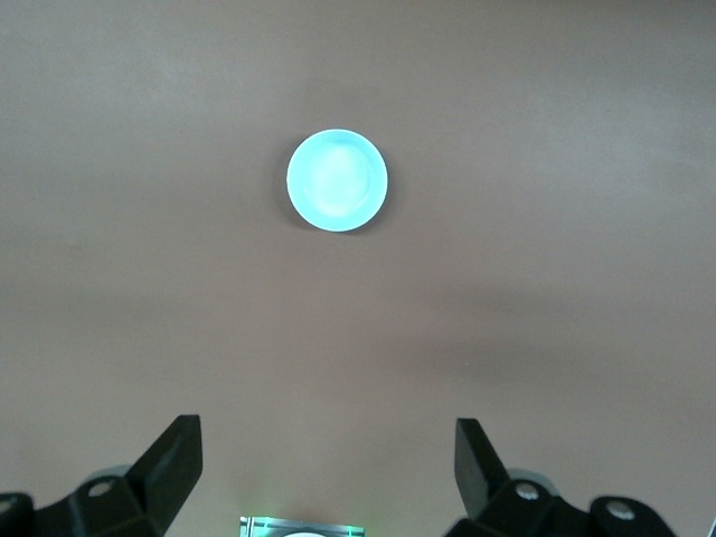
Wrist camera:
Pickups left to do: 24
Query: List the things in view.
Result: round dish, gripper fingers, partly visible shiny object, plain surface
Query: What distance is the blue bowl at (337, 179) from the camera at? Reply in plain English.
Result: 0.555 meters, roughly.
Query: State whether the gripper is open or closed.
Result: open
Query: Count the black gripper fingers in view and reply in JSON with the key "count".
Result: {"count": 2}
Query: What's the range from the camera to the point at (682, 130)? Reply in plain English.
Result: Its depth is about 0.563 meters.
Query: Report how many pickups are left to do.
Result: 24 pickups
